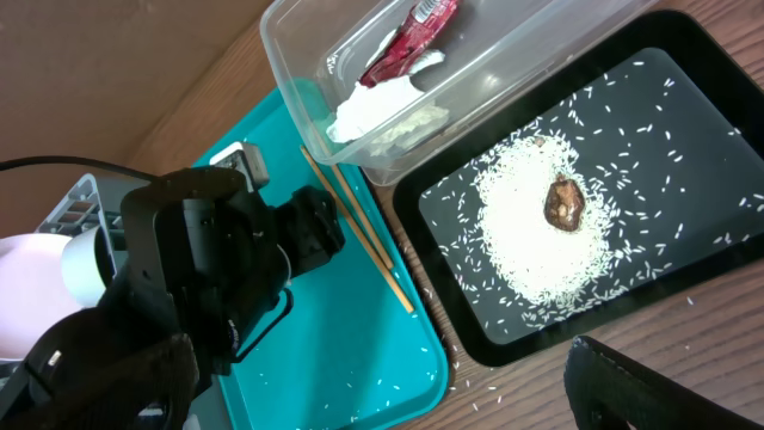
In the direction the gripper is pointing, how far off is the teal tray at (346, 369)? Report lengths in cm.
24.2
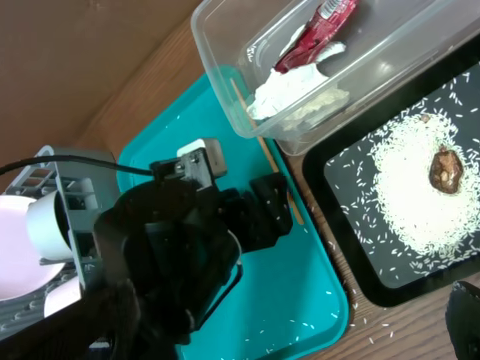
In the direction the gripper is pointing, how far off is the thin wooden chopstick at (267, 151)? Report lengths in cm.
33.7
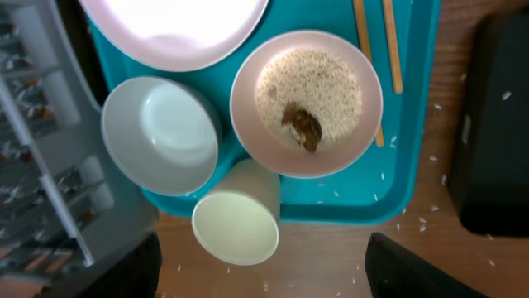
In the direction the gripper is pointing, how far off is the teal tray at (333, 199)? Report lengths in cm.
17.1
